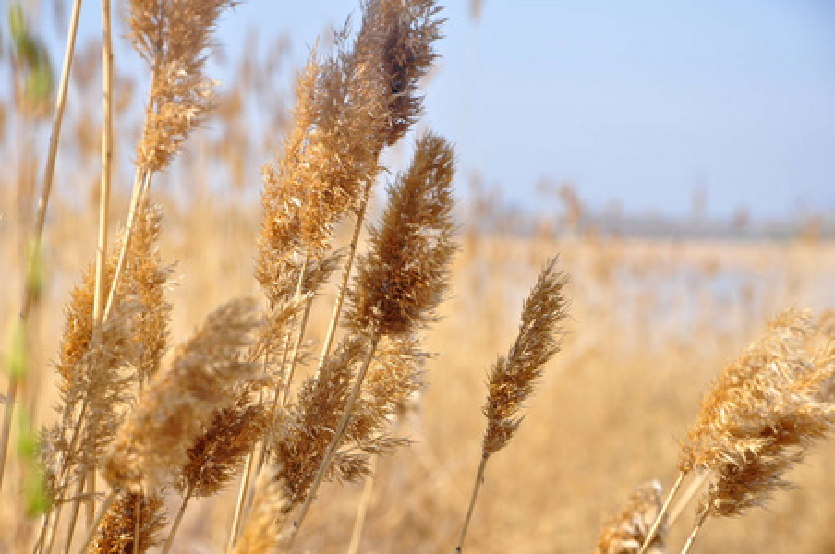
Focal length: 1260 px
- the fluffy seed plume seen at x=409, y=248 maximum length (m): 0.2
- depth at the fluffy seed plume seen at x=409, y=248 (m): 1.2
